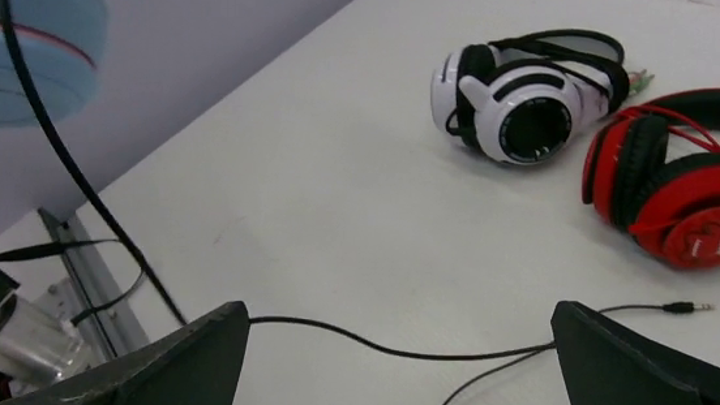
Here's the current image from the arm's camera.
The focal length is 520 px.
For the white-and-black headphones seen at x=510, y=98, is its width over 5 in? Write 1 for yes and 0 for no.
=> 1
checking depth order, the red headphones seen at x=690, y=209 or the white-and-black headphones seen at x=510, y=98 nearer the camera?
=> The red headphones.
